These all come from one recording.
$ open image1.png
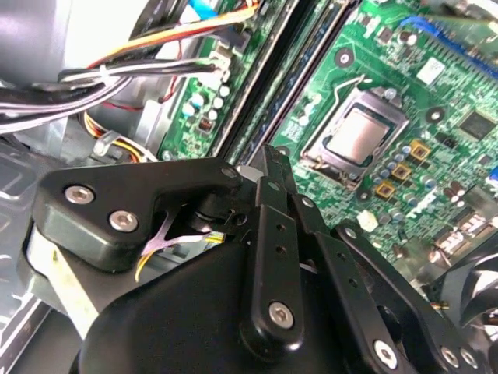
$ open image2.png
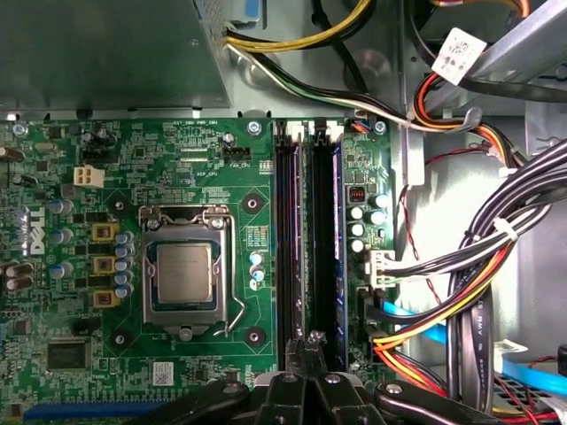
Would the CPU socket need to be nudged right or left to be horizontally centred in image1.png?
Left.

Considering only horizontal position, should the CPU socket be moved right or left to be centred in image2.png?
Right.

